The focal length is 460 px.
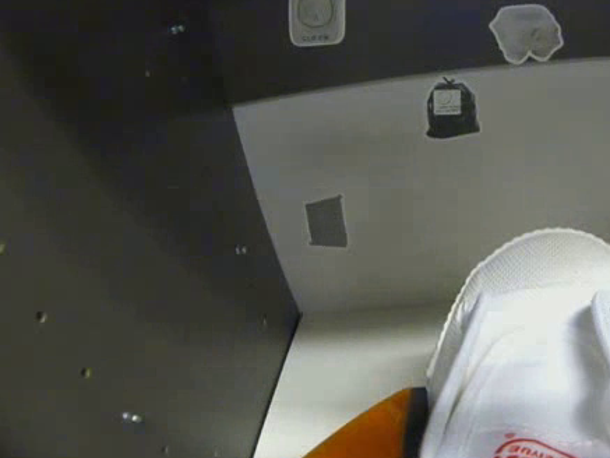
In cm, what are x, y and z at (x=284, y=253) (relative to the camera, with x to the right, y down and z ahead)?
(-1.7, 2.1, 34.1)

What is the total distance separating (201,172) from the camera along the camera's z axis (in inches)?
9.90

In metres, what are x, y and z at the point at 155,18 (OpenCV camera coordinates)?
(-0.086, -0.118, 0.202)

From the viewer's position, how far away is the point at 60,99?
0.147 meters

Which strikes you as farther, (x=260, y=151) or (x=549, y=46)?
(x=260, y=151)

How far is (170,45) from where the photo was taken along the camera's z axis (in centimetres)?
21.9

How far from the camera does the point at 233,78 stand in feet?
0.904

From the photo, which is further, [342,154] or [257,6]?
[342,154]

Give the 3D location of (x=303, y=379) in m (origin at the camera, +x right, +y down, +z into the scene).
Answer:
(-0.007, 0.122, 0.307)

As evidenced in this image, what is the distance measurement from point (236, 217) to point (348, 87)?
4.60 inches

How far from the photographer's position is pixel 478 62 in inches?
9.31

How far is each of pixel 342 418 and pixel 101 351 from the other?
16.8 cm

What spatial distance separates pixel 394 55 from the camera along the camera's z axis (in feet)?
0.807

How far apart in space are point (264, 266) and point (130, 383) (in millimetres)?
164

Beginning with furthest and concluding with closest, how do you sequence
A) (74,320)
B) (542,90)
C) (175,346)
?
1. (542,90)
2. (175,346)
3. (74,320)

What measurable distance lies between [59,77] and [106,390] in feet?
0.434

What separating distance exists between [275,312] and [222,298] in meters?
0.076

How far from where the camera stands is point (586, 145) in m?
0.247

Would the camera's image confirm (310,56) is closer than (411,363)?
Yes

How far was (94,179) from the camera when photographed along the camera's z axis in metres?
0.167

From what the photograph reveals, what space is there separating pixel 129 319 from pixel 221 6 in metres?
0.213

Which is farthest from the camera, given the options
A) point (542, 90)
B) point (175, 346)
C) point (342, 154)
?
point (342, 154)

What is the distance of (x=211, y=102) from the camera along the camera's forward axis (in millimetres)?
264
